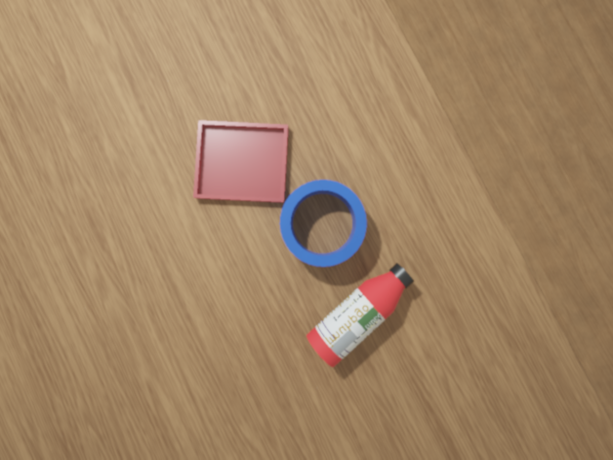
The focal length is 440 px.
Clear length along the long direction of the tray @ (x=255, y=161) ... 0.104 m
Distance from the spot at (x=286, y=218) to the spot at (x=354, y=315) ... 0.136 m
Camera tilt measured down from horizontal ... 89 deg
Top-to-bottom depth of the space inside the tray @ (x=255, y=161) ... 0.011 m
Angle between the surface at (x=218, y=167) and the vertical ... 90 deg
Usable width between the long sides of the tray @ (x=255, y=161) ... 0.089 m
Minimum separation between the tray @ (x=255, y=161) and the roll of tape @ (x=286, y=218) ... 0.005 m
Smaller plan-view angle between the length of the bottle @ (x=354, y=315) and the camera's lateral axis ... 42 deg
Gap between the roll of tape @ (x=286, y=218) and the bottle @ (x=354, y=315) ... 0.036 m
